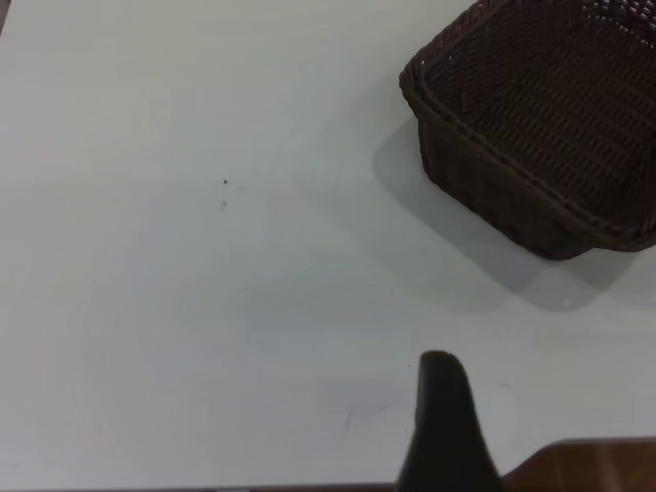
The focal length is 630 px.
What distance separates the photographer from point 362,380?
0.435 m

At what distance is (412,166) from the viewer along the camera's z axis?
0.516 metres

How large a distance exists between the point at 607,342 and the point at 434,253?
137mm

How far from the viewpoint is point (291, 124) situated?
0.535 meters

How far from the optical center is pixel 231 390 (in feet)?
1.416

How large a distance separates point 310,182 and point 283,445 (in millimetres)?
207

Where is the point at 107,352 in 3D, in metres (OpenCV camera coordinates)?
(-0.160, 0.069, 0.444)

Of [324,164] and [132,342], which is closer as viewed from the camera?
[132,342]

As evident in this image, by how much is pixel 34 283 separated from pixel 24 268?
16 millimetres

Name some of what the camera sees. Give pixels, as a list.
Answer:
- brown floor strip (595, 466)

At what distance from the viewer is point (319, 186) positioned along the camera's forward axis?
507 millimetres

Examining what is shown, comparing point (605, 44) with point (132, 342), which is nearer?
point (132, 342)

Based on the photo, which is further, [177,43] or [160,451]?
[177,43]

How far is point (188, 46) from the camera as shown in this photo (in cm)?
57.2

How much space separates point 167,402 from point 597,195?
0.357 m

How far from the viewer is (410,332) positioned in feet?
1.480

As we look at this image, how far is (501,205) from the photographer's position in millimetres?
450

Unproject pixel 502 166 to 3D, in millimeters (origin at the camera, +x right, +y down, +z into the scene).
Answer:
(104, -54, 392)
